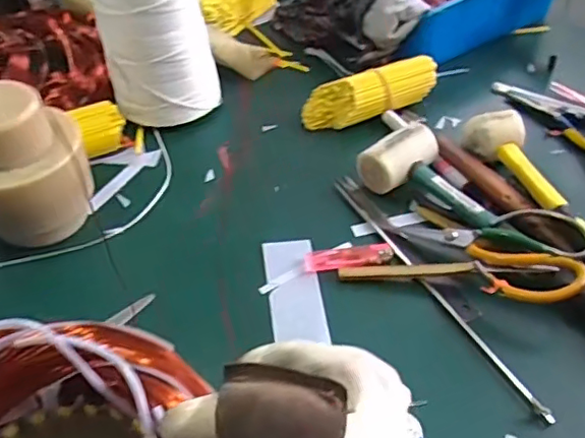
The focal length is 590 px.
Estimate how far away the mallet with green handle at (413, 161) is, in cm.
55.9
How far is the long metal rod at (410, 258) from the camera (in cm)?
52.1
